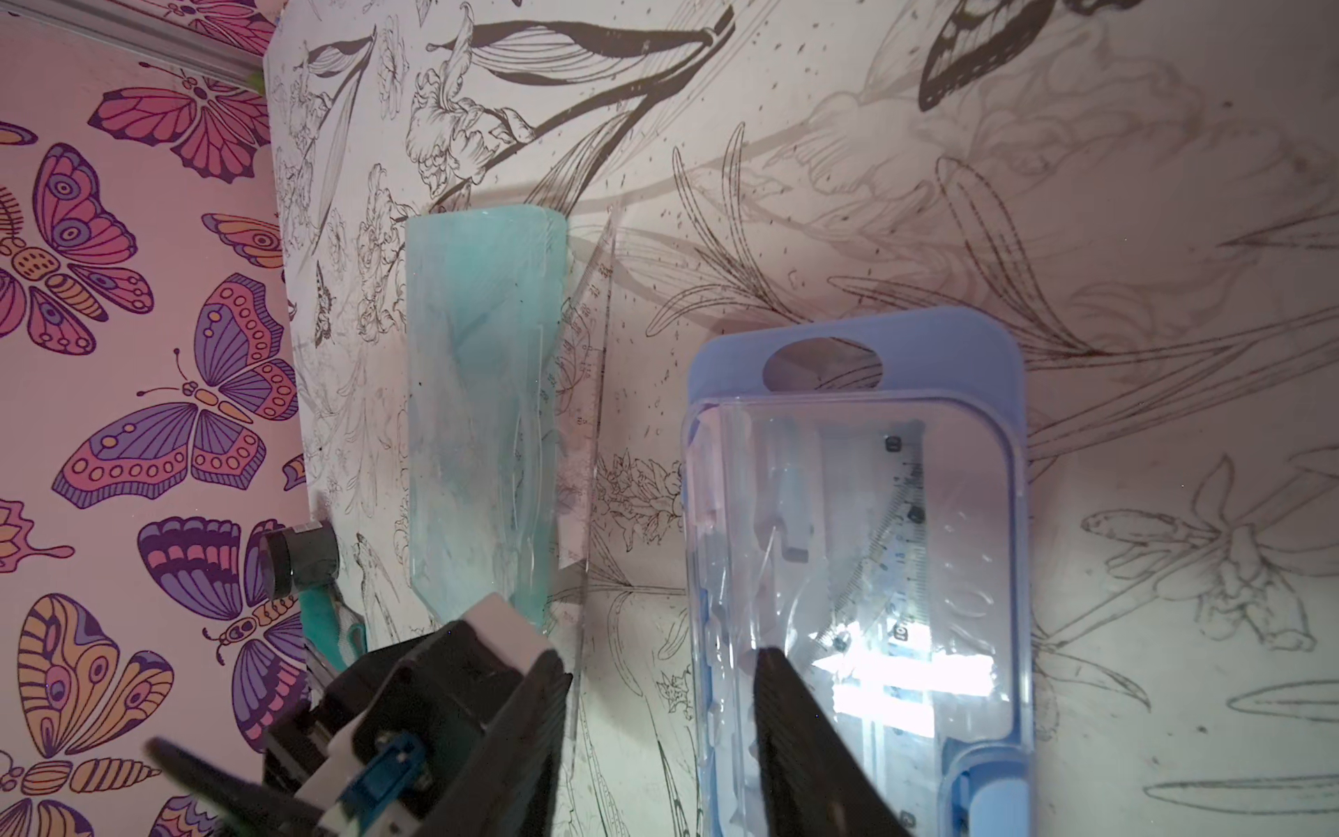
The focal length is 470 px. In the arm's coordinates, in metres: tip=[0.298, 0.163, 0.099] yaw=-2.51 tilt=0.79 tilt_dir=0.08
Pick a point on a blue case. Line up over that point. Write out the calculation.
Blue case: at (858, 495)
Going straight down, the gripper lands at: (815, 561)
Error right in the image ≈ 0.012 m
Error up in the image ≈ 0.023 m
Image right, in the arm's axes = (cos(yaw), sin(yaw)) = (cos(-2.51), sin(-2.51)) = (-0.807, -0.590)
Image up, in the arm's axes = (-sin(yaw), cos(yaw)) = (0.590, -0.807)
Move = error right · image right + error up · image up = 0.012 · (-0.807, -0.590) + 0.023 · (0.590, -0.807) = (0.004, -0.026) m
Target = tip + move = (0.298, 0.163) + (0.004, -0.026) = (0.302, 0.137) m
Distance to move = √(0.004² + (-0.026)²) = 0.026 m
Lined up before the move (within 0.02 m)? 0.026 ≥ 0.02, so no
